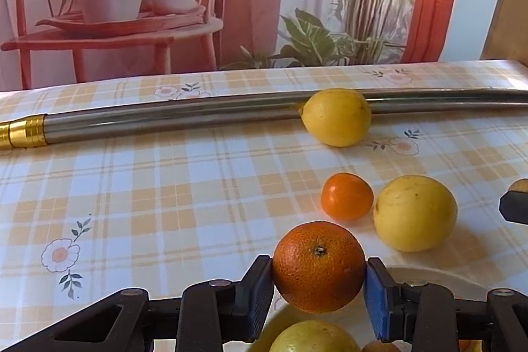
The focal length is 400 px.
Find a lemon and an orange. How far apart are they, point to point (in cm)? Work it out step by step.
Lemon: pixel (337, 118), depth ≈ 34.9 cm
Orange: pixel (318, 266), depth ≈ 13.7 cm
Difference in the image plane ≈ 8.1 cm
Depth difference = 34.9 − 13.7 = 21.2 cm
Distance = √(difference in the image plane² + depth difference²) = √(8.1² + 21.2²) = 22.7 cm
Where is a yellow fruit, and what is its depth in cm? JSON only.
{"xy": [314, 349], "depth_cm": 17.5}
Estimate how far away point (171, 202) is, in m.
0.297
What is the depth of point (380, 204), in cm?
27.1
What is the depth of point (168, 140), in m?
0.355
